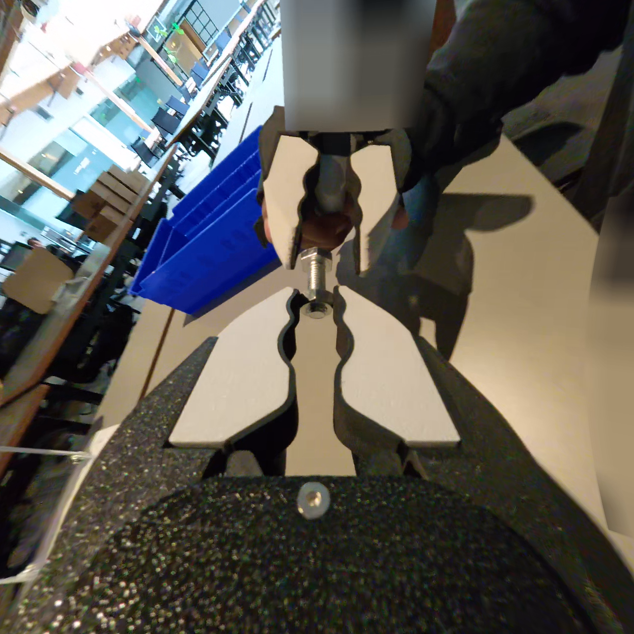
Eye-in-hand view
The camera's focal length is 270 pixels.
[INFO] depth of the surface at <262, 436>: 0.067 m.
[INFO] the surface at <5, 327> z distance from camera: 1.834 m.
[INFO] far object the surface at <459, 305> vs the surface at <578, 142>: The surface at <578, 142>.
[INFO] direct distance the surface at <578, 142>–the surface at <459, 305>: 0.233 m.
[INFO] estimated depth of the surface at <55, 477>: 2.434 m.
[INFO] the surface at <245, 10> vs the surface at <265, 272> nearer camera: The surface at <265, 272>.
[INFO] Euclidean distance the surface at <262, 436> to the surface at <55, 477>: 3.582 m.
